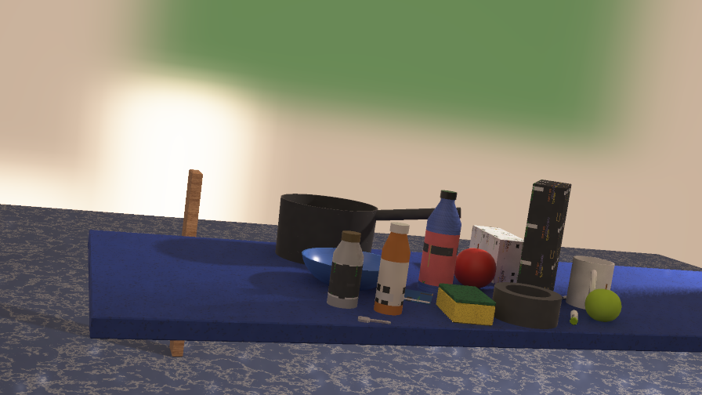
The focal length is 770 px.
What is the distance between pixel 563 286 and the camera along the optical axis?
1.61m

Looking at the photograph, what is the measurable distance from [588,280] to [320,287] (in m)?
0.50

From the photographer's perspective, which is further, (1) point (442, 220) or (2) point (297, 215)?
(2) point (297, 215)

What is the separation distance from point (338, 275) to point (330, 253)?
230 mm

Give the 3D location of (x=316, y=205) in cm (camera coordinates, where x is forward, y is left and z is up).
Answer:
(165.6, 7.5, -1.8)

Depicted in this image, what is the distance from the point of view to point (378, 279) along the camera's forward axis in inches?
47.63

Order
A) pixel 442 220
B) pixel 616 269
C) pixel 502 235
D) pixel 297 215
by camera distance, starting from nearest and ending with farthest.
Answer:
1. pixel 442 220
2. pixel 297 215
3. pixel 502 235
4. pixel 616 269

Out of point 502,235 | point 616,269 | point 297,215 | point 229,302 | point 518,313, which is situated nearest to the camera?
point 229,302

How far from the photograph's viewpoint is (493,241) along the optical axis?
156.4 centimetres

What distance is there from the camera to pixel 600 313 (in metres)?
1.32

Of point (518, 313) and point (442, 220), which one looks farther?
point (442, 220)

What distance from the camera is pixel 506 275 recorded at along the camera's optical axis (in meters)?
1.55

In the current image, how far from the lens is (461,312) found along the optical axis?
120.4 centimetres

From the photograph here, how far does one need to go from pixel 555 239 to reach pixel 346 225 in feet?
1.28

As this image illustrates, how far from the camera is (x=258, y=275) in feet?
4.41

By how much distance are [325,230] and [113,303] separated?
500mm

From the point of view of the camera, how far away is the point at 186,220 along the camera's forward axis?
2.73 m

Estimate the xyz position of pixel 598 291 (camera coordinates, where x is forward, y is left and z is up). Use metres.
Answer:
(1.337, -0.431, -0.165)

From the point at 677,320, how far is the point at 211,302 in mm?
872

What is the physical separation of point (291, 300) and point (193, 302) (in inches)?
6.37

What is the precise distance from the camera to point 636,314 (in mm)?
1439

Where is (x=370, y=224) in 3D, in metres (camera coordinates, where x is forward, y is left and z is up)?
(1.518, -0.038, -0.053)

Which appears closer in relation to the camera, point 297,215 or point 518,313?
point 518,313
